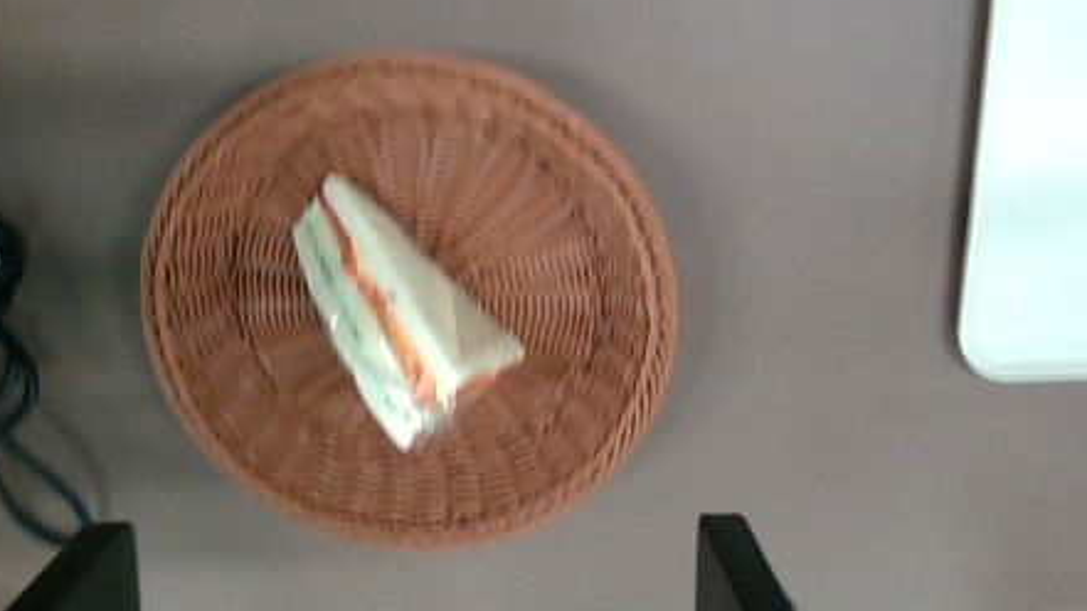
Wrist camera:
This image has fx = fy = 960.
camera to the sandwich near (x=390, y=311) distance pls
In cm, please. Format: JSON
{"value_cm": 47.3}

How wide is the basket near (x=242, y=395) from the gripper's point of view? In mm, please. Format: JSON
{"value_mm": 290}

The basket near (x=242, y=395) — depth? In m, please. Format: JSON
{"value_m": 0.565}

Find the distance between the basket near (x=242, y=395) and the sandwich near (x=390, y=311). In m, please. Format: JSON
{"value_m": 0.150}

